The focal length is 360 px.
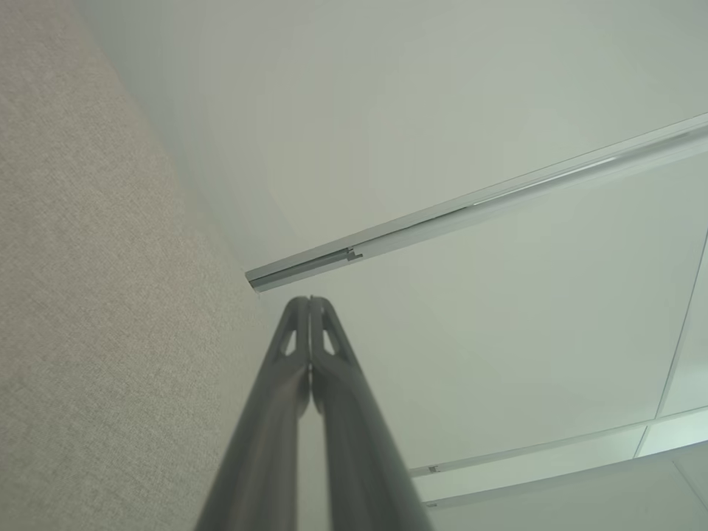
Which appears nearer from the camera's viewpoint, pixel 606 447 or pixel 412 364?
pixel 412 364

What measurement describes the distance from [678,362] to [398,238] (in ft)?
3.334

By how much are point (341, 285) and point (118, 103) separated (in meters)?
0.623

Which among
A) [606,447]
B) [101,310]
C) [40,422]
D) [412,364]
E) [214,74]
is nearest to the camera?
[40,422]

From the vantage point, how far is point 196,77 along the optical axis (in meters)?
0.584

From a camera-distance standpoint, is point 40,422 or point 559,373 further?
point 559,373

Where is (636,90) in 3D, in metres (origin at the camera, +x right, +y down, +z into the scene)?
(0.507, -0.315, 0.692)

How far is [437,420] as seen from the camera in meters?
1.206

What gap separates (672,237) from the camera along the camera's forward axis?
891 millimetres

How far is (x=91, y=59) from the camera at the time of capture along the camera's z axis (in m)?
0.281

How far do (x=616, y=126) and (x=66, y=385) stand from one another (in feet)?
2.991

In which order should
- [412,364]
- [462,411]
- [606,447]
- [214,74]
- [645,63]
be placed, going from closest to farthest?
1. [214,74]
2. [645,63]
3. [412,364]
4. [462,411]
5. [606,447]

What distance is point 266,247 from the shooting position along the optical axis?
781mm

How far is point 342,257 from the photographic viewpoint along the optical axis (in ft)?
2.708

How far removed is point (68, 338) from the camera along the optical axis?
17.3 centimetres

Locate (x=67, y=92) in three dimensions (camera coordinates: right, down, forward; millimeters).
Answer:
(-203, -124, 236)

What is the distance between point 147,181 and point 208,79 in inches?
15.05

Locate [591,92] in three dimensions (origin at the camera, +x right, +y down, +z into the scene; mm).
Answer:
(423, -308, 686)

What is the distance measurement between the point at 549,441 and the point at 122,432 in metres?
1.542

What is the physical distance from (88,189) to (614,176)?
91.6 cm

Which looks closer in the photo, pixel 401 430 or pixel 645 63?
pixel 645 63

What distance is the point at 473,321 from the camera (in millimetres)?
977

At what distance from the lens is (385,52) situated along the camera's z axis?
2.003ft
